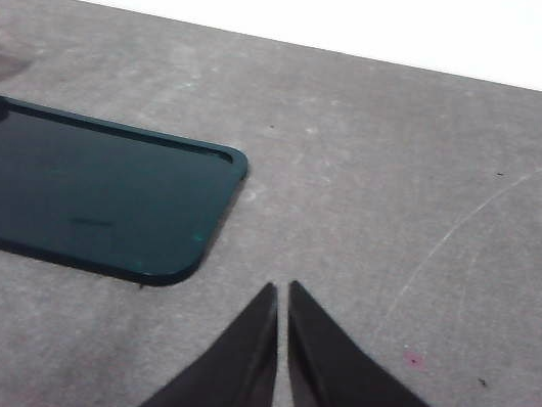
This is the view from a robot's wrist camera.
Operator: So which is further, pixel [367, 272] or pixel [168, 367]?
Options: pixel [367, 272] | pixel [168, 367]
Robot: pixel [367, 272]
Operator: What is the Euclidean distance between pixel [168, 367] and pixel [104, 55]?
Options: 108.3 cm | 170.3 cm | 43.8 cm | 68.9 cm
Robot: 43.8 cm
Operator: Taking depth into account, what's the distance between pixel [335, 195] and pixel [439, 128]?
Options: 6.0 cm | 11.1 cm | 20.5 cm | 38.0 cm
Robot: 20.5 cm
